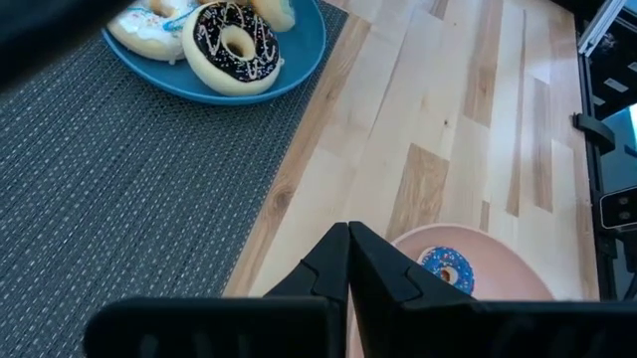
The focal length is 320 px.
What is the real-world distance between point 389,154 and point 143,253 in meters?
0.227

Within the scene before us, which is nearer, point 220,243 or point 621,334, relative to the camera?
point 621,334

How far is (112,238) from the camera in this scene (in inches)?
8.65

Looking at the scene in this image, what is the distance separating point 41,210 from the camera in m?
0.214

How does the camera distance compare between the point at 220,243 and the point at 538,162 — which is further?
the point at 538,162

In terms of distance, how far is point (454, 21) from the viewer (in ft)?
1.478

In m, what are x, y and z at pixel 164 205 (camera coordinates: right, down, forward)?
(-0.116, 0.017, 0.239)

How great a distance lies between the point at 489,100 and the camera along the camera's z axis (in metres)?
0.399

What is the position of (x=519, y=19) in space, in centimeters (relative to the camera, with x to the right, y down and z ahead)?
(31.4, -25.9, 50.5)

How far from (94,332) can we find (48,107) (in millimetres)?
287

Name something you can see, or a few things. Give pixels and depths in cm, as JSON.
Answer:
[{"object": "small blue donut", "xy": [445, 268], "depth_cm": 26.0}, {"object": "pink plate", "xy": [518, 263], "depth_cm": 27.8}]

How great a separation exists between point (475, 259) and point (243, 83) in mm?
247

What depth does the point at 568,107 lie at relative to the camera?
1.451 feet

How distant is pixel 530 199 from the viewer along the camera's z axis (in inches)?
13.71

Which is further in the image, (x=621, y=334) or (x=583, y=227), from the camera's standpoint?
(x=583, y=227)

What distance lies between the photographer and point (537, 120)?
410mm

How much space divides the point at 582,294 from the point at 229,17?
416 millimetres

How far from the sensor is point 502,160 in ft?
1.183
